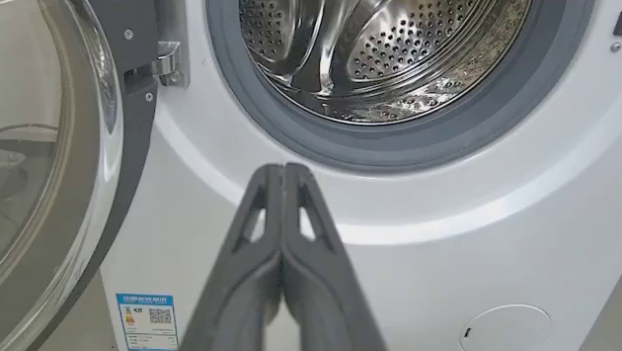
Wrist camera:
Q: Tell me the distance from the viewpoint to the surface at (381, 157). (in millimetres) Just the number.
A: 498
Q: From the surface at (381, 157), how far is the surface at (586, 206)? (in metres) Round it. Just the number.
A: 0.22
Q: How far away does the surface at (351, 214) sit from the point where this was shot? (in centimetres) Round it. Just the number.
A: 53
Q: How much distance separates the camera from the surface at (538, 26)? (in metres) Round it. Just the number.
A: 0.45
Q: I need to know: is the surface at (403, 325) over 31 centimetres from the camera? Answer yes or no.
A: Yes.
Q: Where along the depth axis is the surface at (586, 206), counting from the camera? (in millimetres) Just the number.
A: 515
